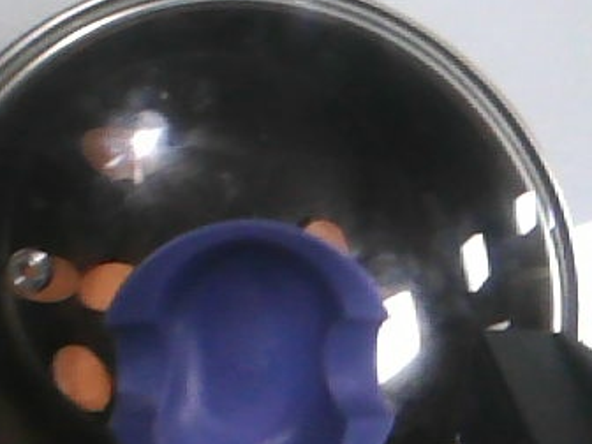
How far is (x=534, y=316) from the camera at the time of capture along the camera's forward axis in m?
0.226

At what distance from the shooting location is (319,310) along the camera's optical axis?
0.172 meters

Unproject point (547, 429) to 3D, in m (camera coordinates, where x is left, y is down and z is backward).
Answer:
(-0.026, 0.021, -0.093)

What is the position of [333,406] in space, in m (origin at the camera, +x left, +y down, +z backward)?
(-0.007, 0.037, -0.178)

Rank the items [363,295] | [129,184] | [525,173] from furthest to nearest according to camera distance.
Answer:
[129,184]
[525,173]
[363,295]

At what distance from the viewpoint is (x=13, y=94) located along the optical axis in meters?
0.203

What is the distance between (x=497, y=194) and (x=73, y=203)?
0.143 meters

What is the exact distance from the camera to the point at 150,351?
16.6cm

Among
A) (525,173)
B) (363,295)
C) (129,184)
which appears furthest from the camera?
(129,184)

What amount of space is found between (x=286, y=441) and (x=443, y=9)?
0.607 feet

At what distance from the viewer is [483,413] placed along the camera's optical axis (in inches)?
4.19

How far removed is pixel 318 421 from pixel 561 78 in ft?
0.618

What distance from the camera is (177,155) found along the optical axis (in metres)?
0.299

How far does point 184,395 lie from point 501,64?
192 millimetres

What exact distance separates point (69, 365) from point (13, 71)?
10.6 centimetres

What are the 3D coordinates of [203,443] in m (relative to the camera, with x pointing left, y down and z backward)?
(0.018, 0.044, -0.173)

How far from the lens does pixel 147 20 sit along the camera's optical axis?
206mm

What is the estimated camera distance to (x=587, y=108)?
12.53 inches

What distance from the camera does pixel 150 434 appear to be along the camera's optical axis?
0.170 m

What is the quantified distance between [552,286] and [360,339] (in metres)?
0.072

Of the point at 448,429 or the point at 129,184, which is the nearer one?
the point at 448,429

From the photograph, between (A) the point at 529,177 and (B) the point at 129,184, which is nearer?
(A) the point at 529,177
